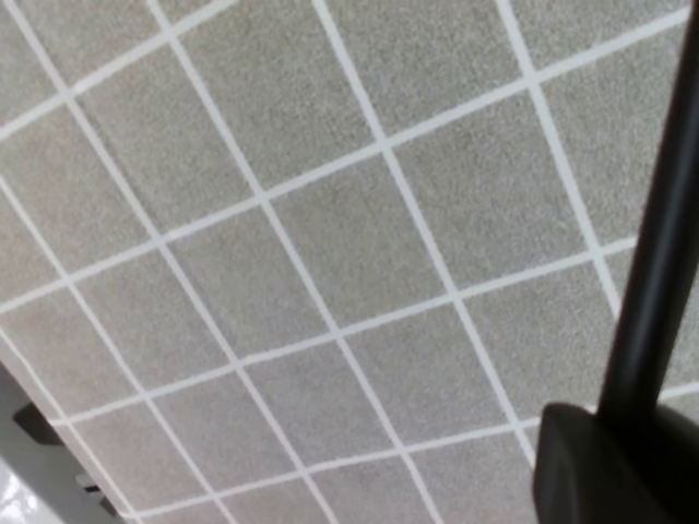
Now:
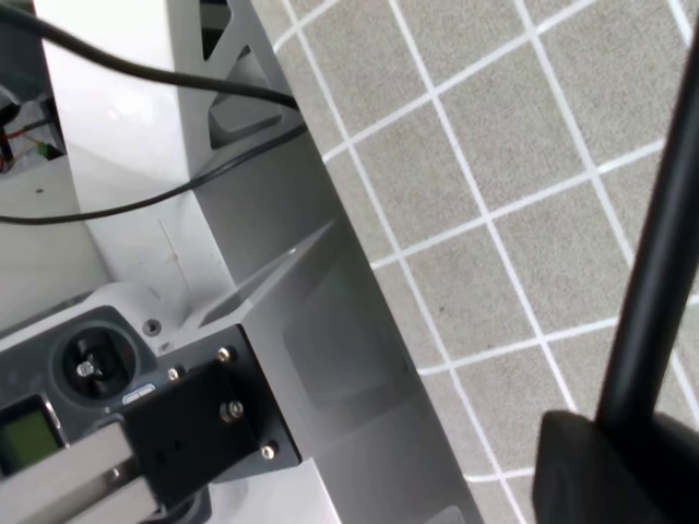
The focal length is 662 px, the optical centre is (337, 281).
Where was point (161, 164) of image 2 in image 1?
out of view
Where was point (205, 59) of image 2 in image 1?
out of view
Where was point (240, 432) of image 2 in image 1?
out of view
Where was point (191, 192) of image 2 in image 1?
out of view
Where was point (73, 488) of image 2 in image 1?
out of view
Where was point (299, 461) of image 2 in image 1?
out of view
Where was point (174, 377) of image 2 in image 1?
out of view
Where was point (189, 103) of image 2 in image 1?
out of view
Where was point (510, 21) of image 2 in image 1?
out of view
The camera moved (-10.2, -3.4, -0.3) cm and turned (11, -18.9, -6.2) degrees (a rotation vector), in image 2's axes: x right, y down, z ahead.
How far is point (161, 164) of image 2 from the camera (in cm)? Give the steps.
Same point in image 1: out of view, so can't triangulate
Depth by eye ≈ 40.0 cm
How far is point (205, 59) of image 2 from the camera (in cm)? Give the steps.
Same point in image 1: out of view, so can't triangulate
Depth by eye ≈ 37.1 cm
